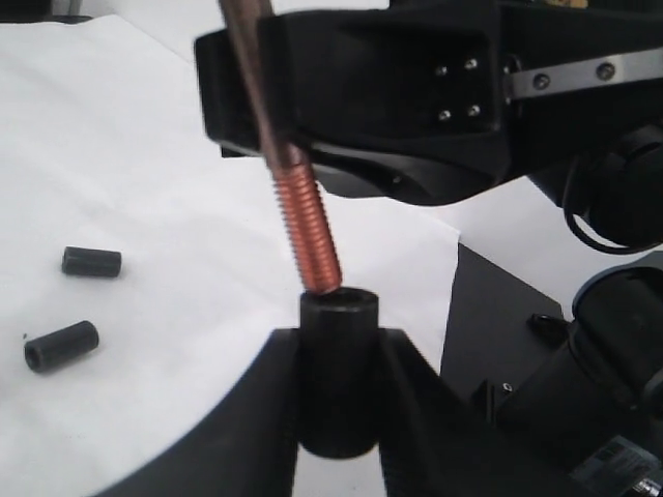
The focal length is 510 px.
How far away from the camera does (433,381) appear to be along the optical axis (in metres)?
0.09

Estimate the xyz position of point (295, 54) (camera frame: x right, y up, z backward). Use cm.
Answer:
(-0.7, 3.2, -9.5)

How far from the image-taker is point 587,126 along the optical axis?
0.14m

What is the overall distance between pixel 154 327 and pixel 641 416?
1.050 ft

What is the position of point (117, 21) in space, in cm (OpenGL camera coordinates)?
(-30.8, 29.5, -74.2)

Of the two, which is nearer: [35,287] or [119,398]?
[119,398]

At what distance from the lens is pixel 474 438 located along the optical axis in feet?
0.24

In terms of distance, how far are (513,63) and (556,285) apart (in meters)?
0.61

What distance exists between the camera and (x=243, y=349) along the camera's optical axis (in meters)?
0.35

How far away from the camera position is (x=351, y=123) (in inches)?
4.24

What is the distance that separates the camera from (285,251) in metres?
0.47

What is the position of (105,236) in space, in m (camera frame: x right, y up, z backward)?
(-0.165, -0.007, -0.373)

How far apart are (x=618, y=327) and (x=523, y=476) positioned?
1.093 feet

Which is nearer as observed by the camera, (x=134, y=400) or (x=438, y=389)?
(x=438, y=389)

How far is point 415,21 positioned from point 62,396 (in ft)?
0.83

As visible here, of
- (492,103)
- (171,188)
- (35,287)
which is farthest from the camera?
(171,188)

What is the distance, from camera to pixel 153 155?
495 millimetres

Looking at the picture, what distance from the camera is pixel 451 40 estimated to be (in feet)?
0.40

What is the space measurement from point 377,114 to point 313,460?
251 millimetres

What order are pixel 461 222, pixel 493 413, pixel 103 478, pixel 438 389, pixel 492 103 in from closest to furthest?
pixel 438 389 → pixel 492 103 → pixel 103 478 → pixel 493 413 → pixel 461 222

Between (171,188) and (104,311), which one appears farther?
(171,188)

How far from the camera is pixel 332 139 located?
10.4cm

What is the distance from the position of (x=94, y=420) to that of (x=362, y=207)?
1.361 feet
